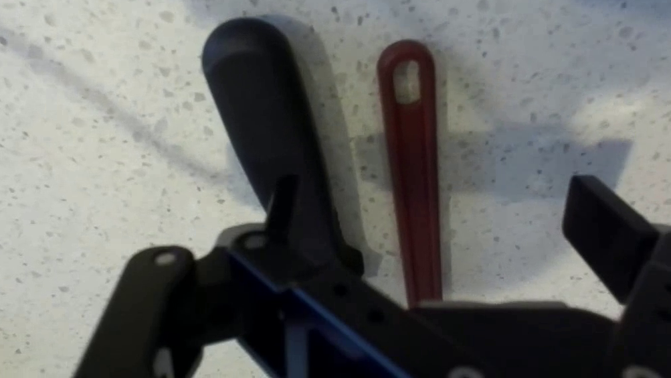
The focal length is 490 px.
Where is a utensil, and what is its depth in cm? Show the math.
Pixel: (409, 183)
Opposite edges: (391, 175), (438, 169)
Span in pixels = √((438 − 391)² + (175 − 169)²) = 47 px
Physical span ≈ 1.8 cm
Distance from the camera = focal length × physical span / span in pixels = 490 × 1.8 / 47 = 18.8 cm
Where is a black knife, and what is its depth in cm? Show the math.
Pixel: (265, 110)
Opposite edges: (241, 166), (318, 139)
Span in pixels = √((318 − 241)² + (166 − 139)²) = 82 px
Physical span ≈ 2.8 cm
Distance from the camera = focal length × physical span / span in pixels = 490 × 2.8 / 82 = 16.7 cm
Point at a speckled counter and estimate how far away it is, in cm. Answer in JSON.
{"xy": [53, 183], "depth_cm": 19.4}
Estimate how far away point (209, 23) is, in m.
0.159
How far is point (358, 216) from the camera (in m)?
0.211
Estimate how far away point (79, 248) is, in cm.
21.6
